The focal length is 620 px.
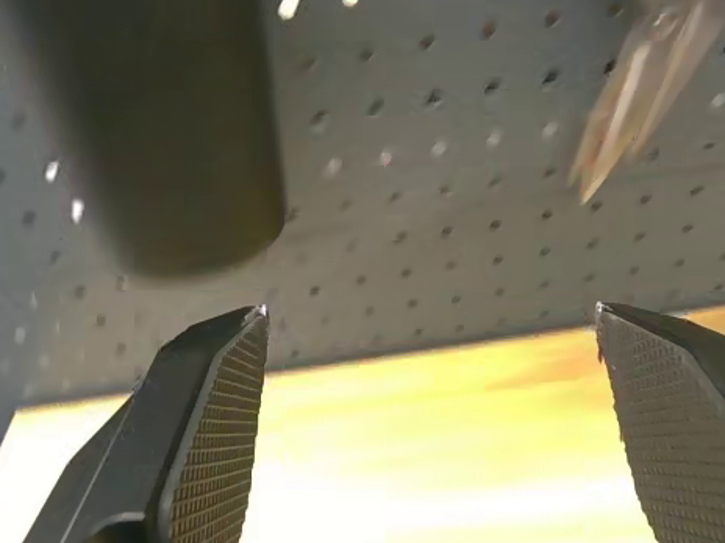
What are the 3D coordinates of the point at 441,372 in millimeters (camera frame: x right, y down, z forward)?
(43, 54, 332)

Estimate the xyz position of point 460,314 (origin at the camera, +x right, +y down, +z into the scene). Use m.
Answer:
(0.053, 0.024, 0.336)

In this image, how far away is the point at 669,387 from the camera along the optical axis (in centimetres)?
8.1

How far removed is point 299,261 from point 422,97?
0.357 feet

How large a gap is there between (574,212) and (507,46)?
0.318ft

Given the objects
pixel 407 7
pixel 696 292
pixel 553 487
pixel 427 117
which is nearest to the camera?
pixel 407 7

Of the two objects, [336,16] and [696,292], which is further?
[696,292]

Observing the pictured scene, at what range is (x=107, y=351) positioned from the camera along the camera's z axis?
1.145 feet

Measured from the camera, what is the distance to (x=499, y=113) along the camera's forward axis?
0.788 feet

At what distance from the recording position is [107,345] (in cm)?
34.6

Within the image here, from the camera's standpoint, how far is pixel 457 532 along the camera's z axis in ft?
0.89

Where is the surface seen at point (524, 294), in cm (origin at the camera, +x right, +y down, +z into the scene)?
(8.6, 1.2, 32.6)

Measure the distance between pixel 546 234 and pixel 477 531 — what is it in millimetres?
140

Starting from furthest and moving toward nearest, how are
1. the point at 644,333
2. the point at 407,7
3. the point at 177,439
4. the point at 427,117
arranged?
1. the point at 427,117
2. the point at 407,7
3. the point at 644,333
4. the point at 177,439

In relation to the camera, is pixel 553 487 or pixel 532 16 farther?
pixel 553 487

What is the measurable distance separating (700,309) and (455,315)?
0.443 feet

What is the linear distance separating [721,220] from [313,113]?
20.3cm

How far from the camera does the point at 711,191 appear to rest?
0.914ft

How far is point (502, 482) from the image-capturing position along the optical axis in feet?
0.93

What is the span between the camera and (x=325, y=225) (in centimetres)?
28.9

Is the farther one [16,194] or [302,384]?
[302,384]

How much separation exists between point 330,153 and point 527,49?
8.8cm

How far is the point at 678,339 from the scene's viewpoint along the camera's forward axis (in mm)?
81
